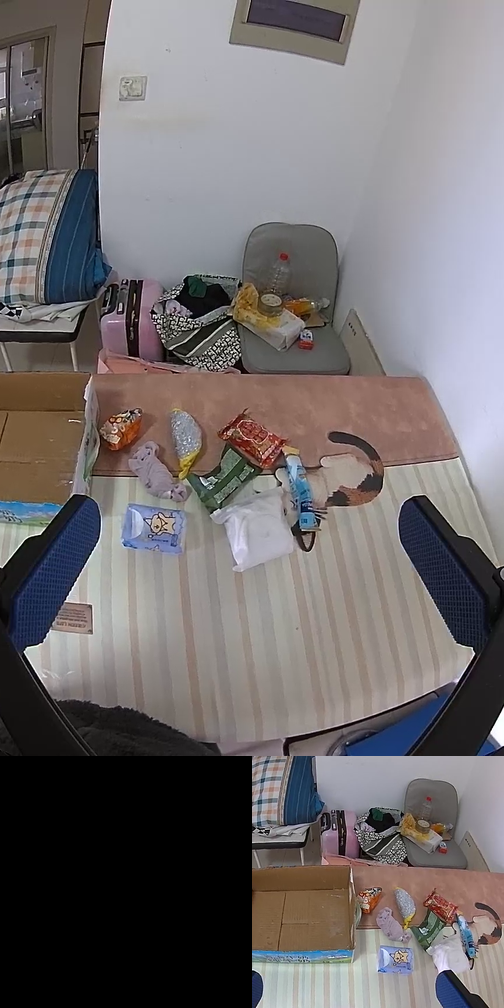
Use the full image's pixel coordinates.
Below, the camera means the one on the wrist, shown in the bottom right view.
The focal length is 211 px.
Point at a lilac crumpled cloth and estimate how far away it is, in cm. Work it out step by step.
Pixel: (390, 924)
Edge pixels: (379, 911), (404, 943)
Size in pixels = √((404 − 379)² + (943 − 911)²) = 41 px
True size ≈ 11.6 cm
Depth = focal length × true size / size in pixels = 211 × 11.6 / 41 = 59.7 cm
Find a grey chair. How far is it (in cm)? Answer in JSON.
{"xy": [432, 820], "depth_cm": 122.9}
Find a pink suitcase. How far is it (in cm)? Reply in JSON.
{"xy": [340, 834], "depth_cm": 117.3}
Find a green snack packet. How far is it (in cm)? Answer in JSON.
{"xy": [427, 929], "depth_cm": 57.2}
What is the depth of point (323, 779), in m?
1.122
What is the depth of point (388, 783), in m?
1.138
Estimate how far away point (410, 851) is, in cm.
120.3
